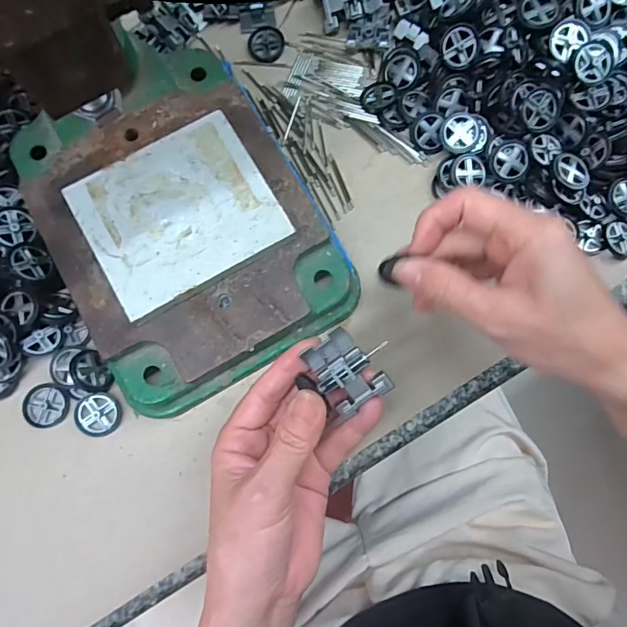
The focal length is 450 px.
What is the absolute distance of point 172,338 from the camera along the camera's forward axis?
26.1 centimetres

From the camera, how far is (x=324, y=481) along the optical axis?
257 mm

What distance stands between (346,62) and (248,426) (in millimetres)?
278

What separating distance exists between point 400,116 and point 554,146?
0.352 ft

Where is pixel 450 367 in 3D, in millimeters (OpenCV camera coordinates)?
(91, 36, 299)

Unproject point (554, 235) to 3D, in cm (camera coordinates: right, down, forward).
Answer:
(10.9, -3.5, 20.3)

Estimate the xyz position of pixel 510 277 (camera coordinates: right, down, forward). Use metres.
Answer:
(0.095, -0.018, 0.217)

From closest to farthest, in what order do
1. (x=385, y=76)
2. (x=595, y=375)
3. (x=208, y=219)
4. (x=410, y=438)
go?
(x=595, y=375) < (x=208, y=219) < (x=410, y=438) < (x=385, y=76)

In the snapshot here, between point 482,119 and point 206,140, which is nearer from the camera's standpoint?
point 206,140

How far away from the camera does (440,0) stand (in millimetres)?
318

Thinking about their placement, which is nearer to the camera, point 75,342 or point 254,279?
point 254,279

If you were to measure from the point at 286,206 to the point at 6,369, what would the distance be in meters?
0.206

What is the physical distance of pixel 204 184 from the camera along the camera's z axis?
26.8cm

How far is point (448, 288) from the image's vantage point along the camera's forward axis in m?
0.221

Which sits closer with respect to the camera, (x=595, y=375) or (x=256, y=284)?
(x=595, y=375)

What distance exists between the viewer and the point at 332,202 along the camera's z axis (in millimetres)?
322

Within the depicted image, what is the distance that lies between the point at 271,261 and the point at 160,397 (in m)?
0.104

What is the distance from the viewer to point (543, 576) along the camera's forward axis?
14.35 inches

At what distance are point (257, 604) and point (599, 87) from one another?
369 mm

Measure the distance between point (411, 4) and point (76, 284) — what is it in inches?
12.10

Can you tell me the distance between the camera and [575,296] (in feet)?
0.657

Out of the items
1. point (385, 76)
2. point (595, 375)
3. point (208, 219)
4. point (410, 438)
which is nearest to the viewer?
point (595, 375)

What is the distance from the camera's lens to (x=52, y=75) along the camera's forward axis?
0.138 metres
